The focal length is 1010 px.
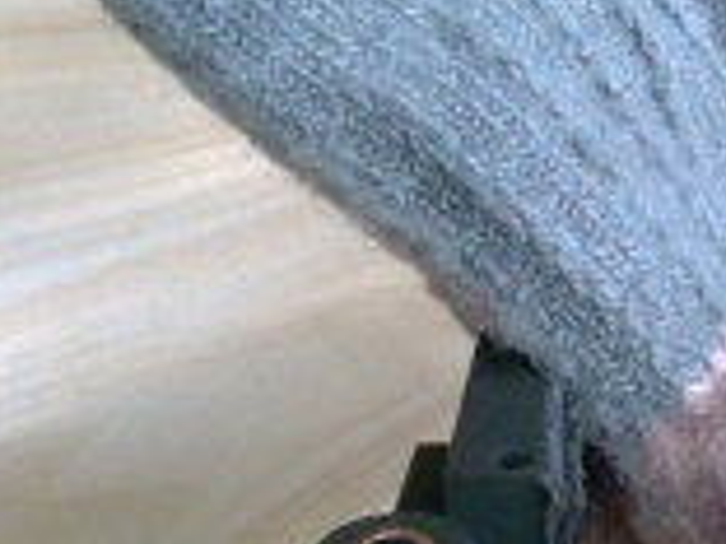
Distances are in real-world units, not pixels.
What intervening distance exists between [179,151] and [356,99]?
0.20m

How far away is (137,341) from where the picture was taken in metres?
0.24

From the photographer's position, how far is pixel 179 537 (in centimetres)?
22.3

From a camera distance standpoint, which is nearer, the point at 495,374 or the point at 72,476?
the point at 495,374

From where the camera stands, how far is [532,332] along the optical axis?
8.7 centimetres

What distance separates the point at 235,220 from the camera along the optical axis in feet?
0.89

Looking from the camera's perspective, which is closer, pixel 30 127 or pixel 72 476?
pixel 72 476

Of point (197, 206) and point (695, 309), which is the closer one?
point (695, 309)

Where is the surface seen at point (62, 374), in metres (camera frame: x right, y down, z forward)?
(-0.061, 0.022, 0.231)

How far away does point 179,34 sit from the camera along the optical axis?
81mm

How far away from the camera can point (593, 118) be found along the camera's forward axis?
91 mm

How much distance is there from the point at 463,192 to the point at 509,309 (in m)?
0.01

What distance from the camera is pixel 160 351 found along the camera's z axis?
243 millimetres

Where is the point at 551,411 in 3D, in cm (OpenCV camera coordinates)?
(1.6, 1.2, 8.2)

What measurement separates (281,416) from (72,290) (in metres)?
0.05

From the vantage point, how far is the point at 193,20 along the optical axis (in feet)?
0.26

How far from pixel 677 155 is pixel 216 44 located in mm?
44

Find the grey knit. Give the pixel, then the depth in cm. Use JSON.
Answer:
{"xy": [695, 467], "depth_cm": 8.5}
